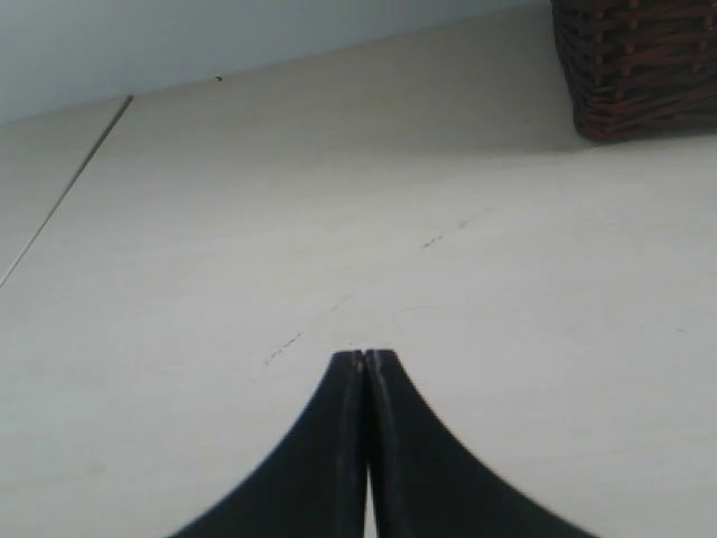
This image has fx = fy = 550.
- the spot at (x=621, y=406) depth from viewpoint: 26.0 cm
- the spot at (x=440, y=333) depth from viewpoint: 31.6 cm
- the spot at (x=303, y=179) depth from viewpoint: 47.0 cm
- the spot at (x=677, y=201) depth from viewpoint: 34.4 cm
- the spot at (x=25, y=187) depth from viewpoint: 58.8 cm
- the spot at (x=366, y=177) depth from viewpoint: 44.9 cm
